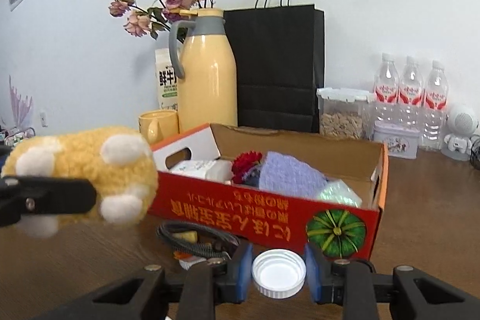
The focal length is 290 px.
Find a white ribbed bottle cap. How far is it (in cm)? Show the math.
Position in the image: (278, 273)
Opposite edges: (278, 248), (278, 299)
Span in the image = 299 - 248 = 51 px
Physical span ~ 2.3 cm
Distance from the camera = focal length * physical span / span in the image = 290 * 2.3 / 51 = 13.1 cm
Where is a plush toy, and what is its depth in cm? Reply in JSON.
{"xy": [83, 172], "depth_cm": 11.8}
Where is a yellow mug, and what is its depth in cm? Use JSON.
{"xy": [159, 125], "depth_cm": 59.5}
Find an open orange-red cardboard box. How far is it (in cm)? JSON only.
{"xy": [263, 215], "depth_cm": 29.5}
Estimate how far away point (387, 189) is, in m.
0.456
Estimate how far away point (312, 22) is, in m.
0.573
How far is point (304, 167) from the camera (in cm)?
41.1
